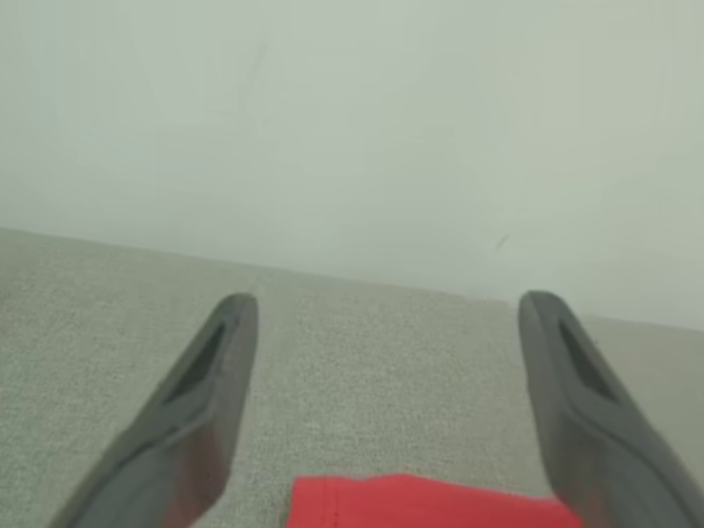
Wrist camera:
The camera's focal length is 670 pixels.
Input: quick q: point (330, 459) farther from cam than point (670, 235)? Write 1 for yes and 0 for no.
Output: 0
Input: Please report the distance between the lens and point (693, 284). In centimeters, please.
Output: 71.5 cm
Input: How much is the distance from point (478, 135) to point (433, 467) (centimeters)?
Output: 41.2 cm
